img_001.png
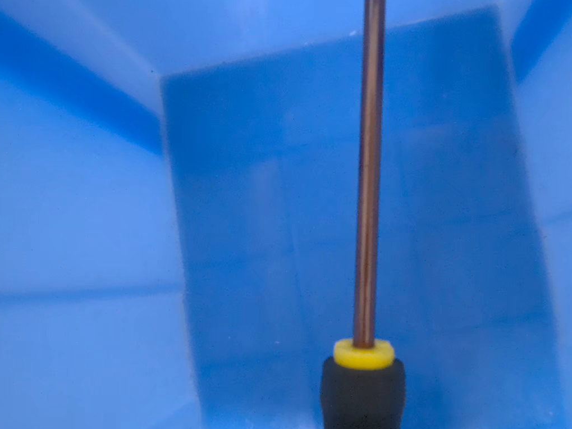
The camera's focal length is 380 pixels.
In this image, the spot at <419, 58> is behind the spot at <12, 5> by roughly 2.9 centimeters.
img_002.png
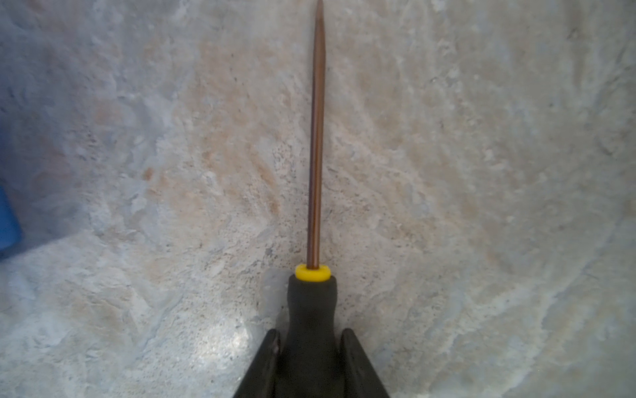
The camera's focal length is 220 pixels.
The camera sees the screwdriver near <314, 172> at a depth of 8.9 centimeters.
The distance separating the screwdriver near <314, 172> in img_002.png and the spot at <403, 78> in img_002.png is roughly 4.9 centimeters.
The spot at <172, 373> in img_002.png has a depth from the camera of 9.9 centimeters.
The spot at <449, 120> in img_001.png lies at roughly 11.9 centimeters from the camera.
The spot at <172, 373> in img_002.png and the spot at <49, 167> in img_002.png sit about 9.7 centimeters from each other.
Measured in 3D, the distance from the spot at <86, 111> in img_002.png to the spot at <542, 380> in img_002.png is 21.8 centimeters.
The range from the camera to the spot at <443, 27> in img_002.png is 8.6 centimeters.
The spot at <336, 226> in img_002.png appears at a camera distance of 9.2 centimeters.
